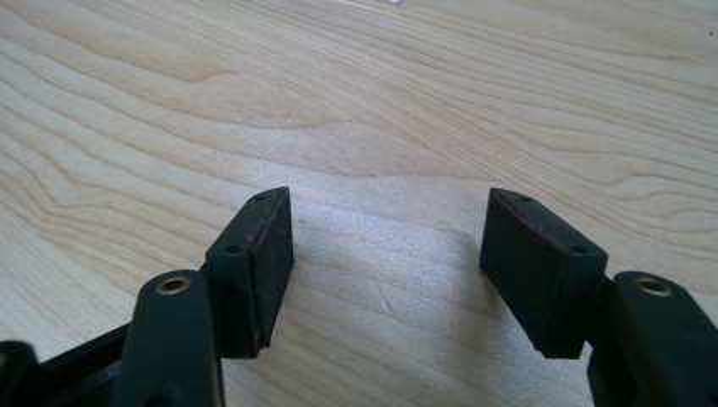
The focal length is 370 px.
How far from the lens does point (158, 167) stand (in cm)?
12.7

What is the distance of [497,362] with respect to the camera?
0.10 meters

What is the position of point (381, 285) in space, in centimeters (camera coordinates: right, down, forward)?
(0.7, 2.4, 10.7)

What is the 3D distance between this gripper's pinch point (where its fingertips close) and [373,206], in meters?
0.01

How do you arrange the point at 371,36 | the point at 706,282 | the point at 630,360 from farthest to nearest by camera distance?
the point at 371,36, the point at 706,282, the point at 630,360

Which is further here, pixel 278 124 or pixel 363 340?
pixel 278 124

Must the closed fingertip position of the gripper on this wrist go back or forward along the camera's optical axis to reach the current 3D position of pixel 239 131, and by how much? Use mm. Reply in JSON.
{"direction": "forward", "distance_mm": 22}

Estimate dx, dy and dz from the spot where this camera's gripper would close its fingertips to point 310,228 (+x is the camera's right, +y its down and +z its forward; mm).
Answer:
(-24, 1, 4)

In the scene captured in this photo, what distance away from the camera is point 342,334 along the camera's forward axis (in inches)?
3.96

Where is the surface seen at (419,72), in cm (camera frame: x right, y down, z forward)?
(2.5, -5.3, 15.0)

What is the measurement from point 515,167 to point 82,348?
0.13 metres

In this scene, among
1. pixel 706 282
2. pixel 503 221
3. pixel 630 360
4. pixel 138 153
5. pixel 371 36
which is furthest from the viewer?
pixel 371 36

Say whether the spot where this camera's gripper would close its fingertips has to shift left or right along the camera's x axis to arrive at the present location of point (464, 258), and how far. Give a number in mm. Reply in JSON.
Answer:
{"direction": "right", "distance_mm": 23}

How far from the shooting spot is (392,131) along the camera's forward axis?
0.14m

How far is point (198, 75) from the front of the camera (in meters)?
0.15

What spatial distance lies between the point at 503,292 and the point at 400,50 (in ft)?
0.36

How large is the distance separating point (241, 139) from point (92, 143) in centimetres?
5.4

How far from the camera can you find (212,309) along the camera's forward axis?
0.06 metres

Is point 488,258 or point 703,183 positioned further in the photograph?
point 703,183

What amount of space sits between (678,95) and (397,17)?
0.12 meters

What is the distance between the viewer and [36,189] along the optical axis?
12.2cm

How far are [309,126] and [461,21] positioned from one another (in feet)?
0.29

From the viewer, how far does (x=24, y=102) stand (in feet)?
0.46

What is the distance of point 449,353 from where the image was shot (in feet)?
0.32

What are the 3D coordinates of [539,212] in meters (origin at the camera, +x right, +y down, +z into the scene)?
(0.040, 0.002, 0.082)

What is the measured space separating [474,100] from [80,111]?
15.1 cm

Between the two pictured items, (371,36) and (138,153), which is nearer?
(138,153)
